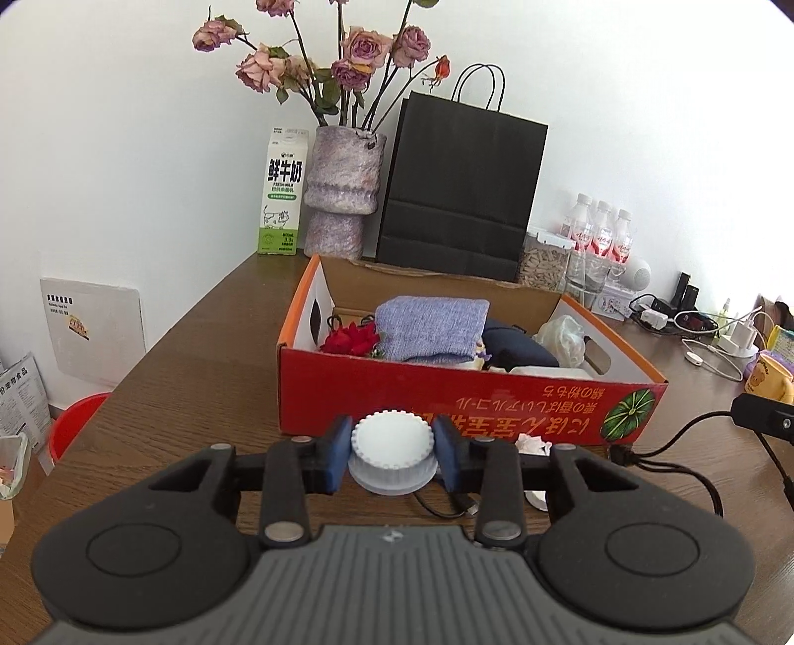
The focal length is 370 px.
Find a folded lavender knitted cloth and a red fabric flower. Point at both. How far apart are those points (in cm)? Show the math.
Folded lavender knitted cloth: pixel (430, 328), depth ≈ 30.0 cm
Red fabric flower: pixel (349, 340), depth ≈ 29.1 cm
Difference across the image ≈ 6.6 cm
Depth difference = 30.0 - 29.1 = 0.9 cm
Total distance = √(difference across the image² + depth difference²) = √(6.6² + 0.9²) = 6.7 cm
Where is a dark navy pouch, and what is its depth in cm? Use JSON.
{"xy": [515, 343], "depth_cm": 35.0}
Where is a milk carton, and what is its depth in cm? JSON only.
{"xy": [281, 191], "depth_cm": 59.6}
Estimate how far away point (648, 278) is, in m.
0.715
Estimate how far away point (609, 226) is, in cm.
70.3
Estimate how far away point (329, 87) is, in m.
0.509
